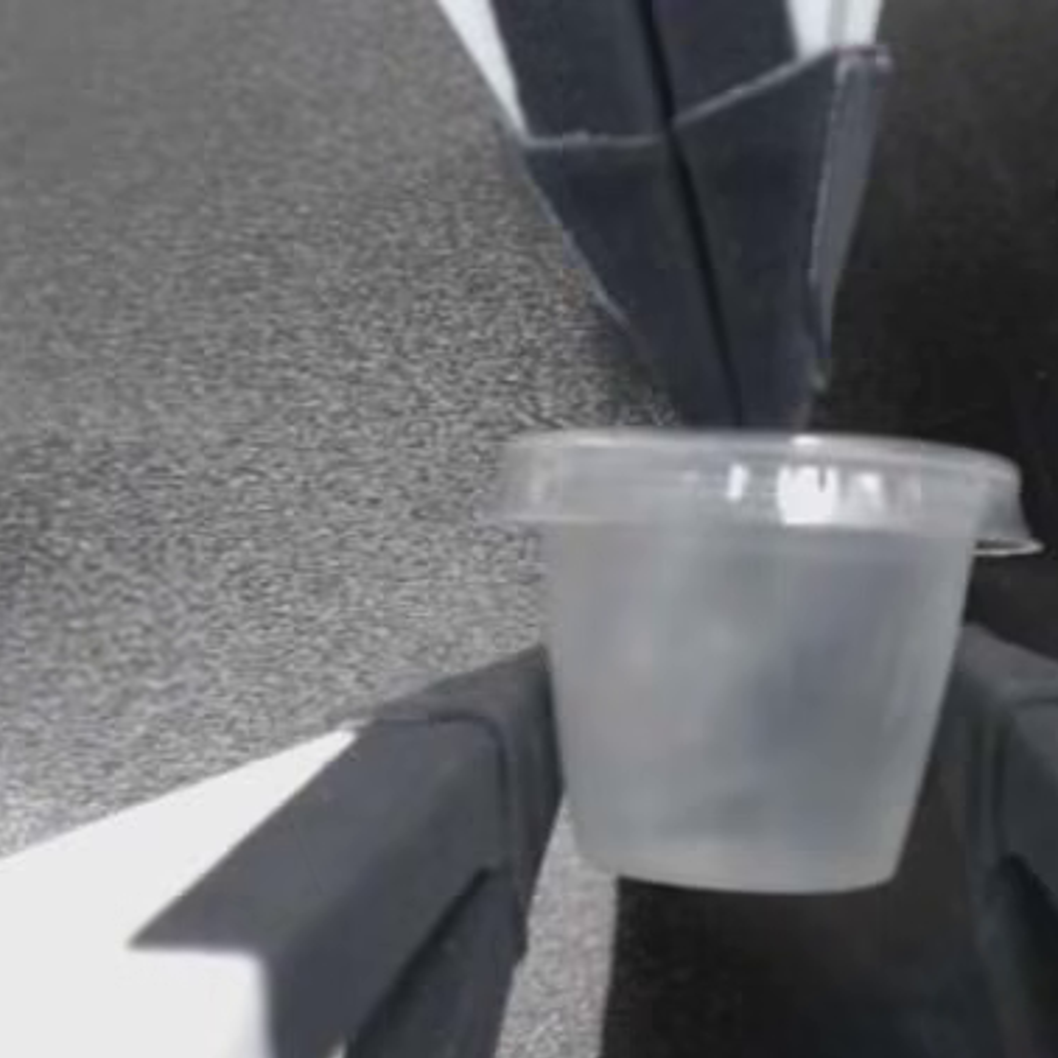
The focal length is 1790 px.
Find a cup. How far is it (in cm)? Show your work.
Pixel: (743, 687)
Opposite edges: (766, 435), (766, 891)
Apparent size = 891 - 435 = 456 px
Real size: about 2.8 cm
Depth = focal length * real size / apparent size = 1790 * 2.8 / 456 = 11.0 cm
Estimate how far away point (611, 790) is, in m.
0.112
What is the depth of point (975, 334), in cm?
16.8
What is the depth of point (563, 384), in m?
0.183
